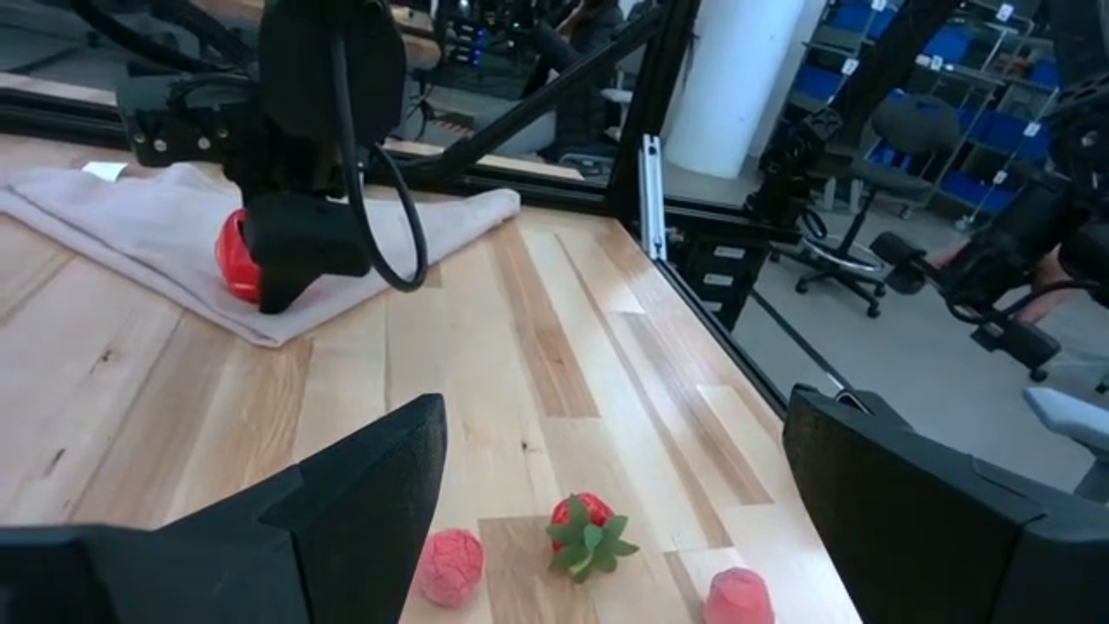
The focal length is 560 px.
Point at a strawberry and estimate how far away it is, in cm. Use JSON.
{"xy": [586, 527], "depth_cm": 24.7}
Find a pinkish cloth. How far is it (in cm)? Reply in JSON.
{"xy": [141, 224], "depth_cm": 39.9}
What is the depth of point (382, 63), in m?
0.24
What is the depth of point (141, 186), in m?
0.45
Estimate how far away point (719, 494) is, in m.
0.33
